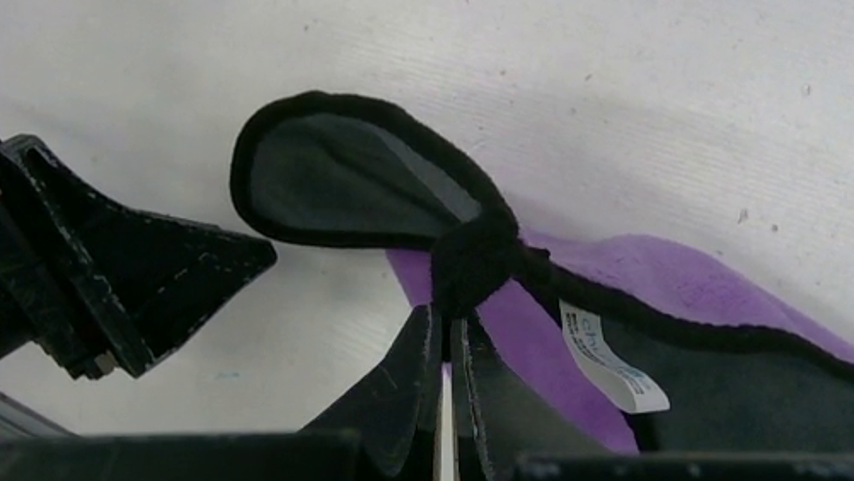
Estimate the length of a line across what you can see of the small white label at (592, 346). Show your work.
Physical size ≈ 6.3 cm
Edge pixels: (561, 311), (650, 412)
Size in the image = √((650 - 561)² + (412 - 311)²) = 135 px
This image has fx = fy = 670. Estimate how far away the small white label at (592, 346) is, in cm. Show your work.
Depth = focal length · physical size / size in the image = 670 · 6.3 / 135 = 31.3 cm
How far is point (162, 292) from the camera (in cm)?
27.6
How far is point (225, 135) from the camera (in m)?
0.396
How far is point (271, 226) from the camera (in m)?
0.372
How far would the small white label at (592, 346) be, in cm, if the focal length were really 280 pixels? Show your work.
Depth = focal length · physical size / size in the image = 280 · 6.3 / 135 = 13.1 cm
